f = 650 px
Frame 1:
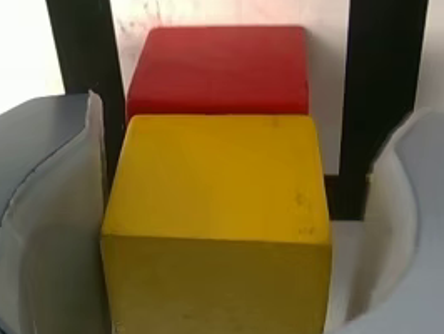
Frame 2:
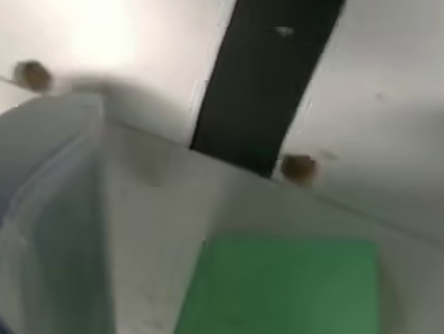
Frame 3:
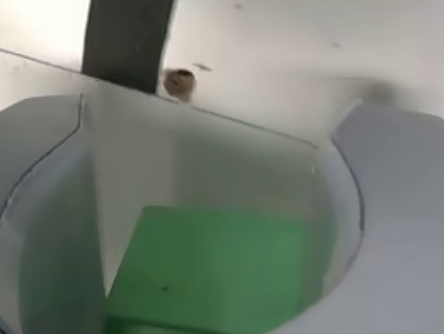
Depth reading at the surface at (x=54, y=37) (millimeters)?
158mm
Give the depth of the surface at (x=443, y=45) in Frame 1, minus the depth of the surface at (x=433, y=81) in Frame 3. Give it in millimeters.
24mm
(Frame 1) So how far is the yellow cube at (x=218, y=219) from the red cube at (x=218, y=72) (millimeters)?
51mm
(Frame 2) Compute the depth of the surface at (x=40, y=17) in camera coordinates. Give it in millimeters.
141mm
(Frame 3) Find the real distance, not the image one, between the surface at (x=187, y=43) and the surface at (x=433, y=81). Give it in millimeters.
55mm
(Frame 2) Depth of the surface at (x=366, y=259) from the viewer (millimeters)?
155mm
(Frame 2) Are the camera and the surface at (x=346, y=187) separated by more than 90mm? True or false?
true
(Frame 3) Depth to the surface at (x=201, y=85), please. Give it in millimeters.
161mm
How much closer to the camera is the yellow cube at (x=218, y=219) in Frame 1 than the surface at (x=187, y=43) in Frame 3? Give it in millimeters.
41mm
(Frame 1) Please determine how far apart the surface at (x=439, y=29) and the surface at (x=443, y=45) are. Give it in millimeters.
5mm
